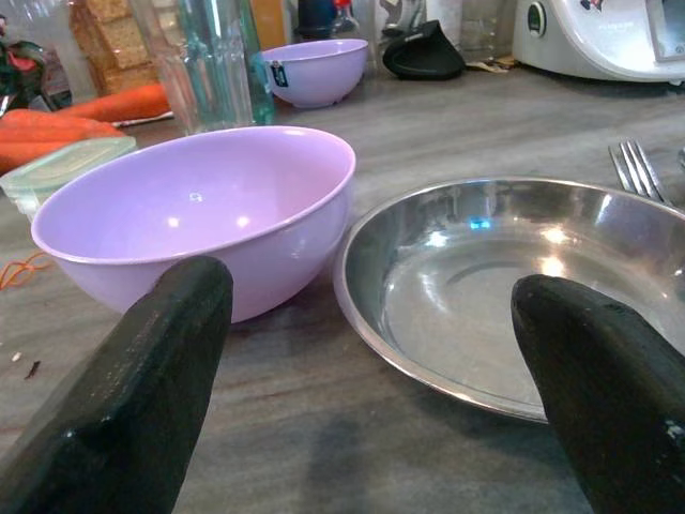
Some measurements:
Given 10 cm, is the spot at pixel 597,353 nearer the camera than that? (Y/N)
Y

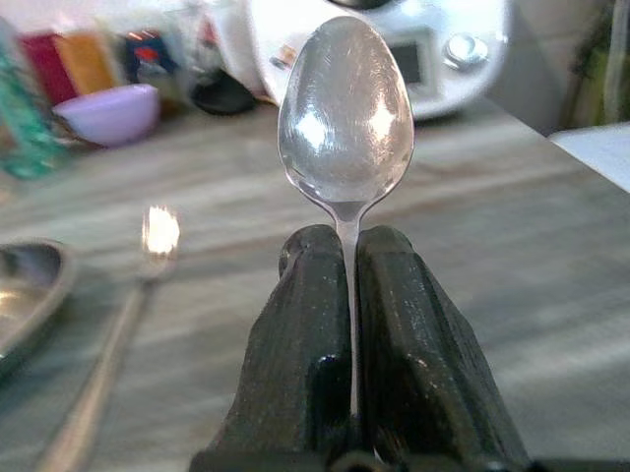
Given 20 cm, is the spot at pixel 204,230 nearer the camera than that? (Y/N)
N

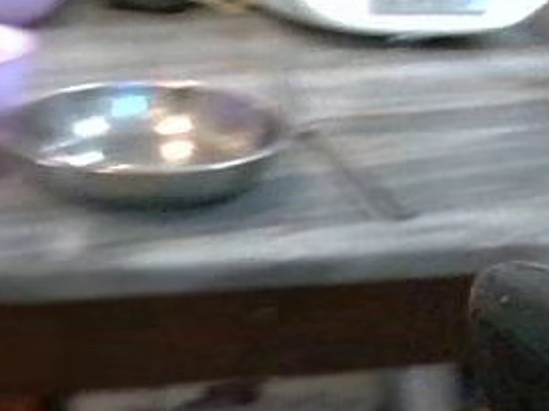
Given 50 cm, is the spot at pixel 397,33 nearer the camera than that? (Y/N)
N

